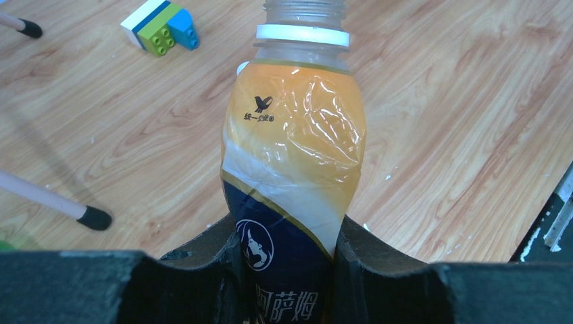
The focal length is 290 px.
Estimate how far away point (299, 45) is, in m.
0.089
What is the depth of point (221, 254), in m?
0.074
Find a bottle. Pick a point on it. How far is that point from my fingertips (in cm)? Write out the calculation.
Where the fingertips would meet: pixel (288, 198), depth ≈ 14.9 cm
Bottle: pixel (294, 135), depth ≈ 8.3 cm
Ahead = object depth - fingertip depth = 8.3 - 14.9 = -6.6 cm
Right of the fingertips ≈ 0.2 cm
Down from the fingertips ≈ -2.6 cm
Distance = √(ahead² + right² + down²) = √((-6.6)² + 0.2² + (-2.6)²) = 7.1 cm
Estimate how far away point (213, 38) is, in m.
0.392
